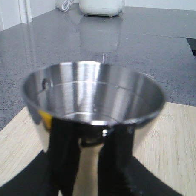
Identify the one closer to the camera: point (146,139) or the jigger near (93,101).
The jigger near (93,101), I think.
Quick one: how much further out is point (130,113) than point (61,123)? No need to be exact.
Around 2in deeper.
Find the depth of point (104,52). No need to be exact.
It's roughly 23in from the lens.
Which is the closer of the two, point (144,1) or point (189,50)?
Point (189,50).
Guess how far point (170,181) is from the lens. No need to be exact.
Roughly 9in.
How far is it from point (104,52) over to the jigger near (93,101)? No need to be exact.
Somewhere around 19in.
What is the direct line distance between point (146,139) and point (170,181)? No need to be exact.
That's roughly 2in.
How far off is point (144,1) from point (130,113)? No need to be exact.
It's about 49in.
